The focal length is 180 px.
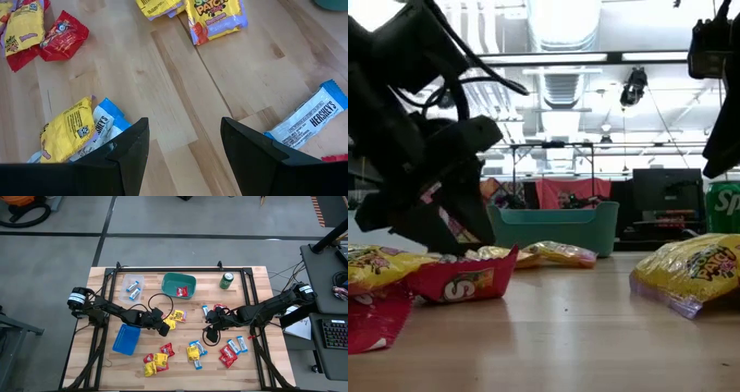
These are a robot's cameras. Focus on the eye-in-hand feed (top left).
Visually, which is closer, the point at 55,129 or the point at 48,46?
the point at 55,129

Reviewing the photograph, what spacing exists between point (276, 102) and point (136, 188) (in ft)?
0.575

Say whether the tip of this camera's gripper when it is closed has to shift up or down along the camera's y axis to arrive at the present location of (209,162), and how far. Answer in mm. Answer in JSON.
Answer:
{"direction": "down", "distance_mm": 51}

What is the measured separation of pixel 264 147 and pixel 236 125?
2.6 cm

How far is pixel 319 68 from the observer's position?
0.633 ft

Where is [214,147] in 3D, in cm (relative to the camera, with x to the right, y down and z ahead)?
(4.4, 5.4, 19.1)

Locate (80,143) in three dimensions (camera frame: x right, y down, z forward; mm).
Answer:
(-97, 48, 183)

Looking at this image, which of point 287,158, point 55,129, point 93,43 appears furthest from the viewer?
point 93,43

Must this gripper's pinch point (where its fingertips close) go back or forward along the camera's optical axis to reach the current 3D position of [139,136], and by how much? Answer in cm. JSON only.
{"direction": "back", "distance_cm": 3.1}

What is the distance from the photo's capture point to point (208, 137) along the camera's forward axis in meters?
0.194

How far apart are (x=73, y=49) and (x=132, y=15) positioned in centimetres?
9.8

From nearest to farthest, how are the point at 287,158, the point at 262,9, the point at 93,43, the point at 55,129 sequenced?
1. the point at 287,158
2. the point at 55,129
3. the point at 262,9
4. the point at 93,43

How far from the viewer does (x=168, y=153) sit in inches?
7.77

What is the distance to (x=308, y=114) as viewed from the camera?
6.63 inches

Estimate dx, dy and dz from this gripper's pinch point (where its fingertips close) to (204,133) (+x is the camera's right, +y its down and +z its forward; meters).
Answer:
(0.024, 0.021, 0.087)

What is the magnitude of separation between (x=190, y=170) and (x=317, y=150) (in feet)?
0.418

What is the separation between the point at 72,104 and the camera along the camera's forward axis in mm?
235

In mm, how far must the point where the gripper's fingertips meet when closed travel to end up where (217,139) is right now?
95

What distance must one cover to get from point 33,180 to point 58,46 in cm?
26.5

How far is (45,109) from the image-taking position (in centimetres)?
24.1

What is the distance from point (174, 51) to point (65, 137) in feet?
0.531

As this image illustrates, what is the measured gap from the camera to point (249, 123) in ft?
0.627

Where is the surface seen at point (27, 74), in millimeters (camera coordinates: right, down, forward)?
(-220, -34, 263)

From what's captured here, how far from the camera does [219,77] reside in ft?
0.689

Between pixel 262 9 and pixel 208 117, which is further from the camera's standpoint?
pixel 262 9

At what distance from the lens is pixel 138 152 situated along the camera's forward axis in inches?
3.06

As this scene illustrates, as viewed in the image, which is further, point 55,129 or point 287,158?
point 55,129
